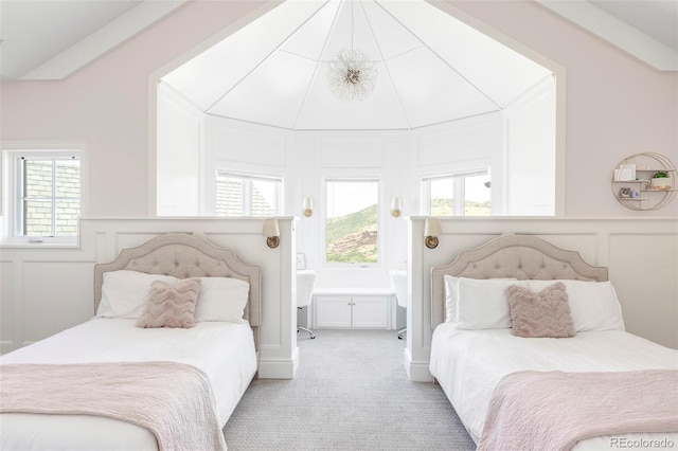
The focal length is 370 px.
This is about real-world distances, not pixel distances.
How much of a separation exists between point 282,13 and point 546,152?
8.92 feet

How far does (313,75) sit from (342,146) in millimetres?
1002

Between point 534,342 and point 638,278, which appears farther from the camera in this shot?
point 638,278

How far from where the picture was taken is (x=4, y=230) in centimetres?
345

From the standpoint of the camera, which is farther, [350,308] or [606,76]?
[350,308]

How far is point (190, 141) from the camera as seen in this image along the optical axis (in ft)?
13.7

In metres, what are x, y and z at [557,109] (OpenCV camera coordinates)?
(1.83, -0.97, 3.13)

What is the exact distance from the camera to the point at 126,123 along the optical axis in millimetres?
3258

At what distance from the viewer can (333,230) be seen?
5.16 meters

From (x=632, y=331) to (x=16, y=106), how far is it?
223 inches

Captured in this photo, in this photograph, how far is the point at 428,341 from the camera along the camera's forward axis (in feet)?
9.96

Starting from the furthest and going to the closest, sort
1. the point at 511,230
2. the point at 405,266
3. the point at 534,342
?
the point at 405,266 → the point at 511,230 → the point at 534,342

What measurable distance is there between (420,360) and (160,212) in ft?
8.50

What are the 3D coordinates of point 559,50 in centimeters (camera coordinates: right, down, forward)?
(185, -147, 313)

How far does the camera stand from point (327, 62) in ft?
13.7

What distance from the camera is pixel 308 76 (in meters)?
4.39

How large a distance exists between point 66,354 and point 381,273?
11.9 ft

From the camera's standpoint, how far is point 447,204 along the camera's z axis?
4.88 metres

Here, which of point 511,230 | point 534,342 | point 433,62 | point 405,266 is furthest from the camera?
point 405,266

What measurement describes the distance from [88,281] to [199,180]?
1616 millimetres

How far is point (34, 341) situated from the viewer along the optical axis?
328 cm

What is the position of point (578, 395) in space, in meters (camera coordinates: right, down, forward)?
(0.97, 0.69, 1.51)

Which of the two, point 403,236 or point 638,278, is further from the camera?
point 403,236
